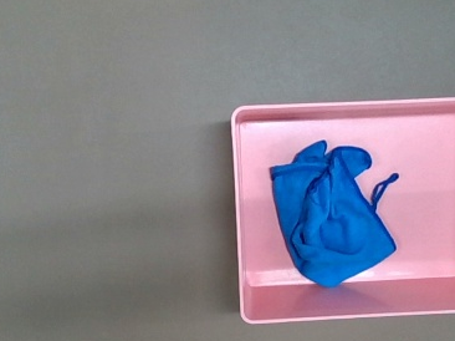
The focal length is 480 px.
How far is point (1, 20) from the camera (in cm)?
57.4
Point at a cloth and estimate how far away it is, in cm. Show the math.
Location: (336, 235)
Edge pixels: (307, 146), (371, 266)
Apparent span = √((371 - 307)² + (266 - 146)²) = 136 px
Physical span ≈ 16.9 cm
Distance = focal length × physical span / apparent span = 480 × 16.9 / 136 = 59.6 cm
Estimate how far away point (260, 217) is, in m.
0.621
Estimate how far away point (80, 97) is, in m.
0.592
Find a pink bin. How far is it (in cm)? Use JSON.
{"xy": [451, 212], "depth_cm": 61.6}
